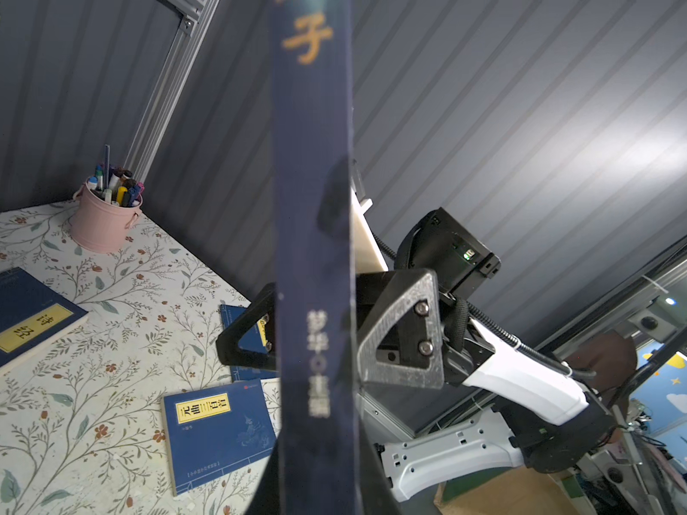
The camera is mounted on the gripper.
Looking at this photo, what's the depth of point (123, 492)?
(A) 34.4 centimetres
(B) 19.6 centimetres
(A)

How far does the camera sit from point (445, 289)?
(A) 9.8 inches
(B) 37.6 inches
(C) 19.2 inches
(A)

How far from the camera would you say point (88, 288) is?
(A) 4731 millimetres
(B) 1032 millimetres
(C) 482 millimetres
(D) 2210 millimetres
(C)

